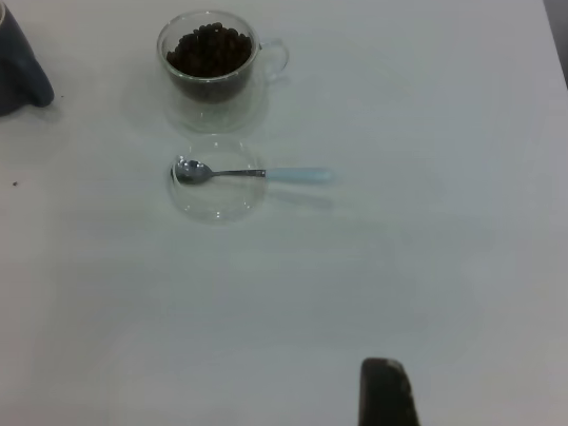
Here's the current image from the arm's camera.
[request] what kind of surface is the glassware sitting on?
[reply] plain white tabletop
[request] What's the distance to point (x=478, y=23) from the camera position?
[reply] 69.0 cm
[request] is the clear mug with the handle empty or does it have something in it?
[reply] has something in it
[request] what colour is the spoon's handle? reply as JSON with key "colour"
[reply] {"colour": "light blue"}
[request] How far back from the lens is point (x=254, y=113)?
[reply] 61.9 cm
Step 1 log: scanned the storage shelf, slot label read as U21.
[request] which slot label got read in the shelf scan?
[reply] U21
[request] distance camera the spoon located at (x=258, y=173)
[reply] 57.9 cm
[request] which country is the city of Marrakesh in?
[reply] Morocco
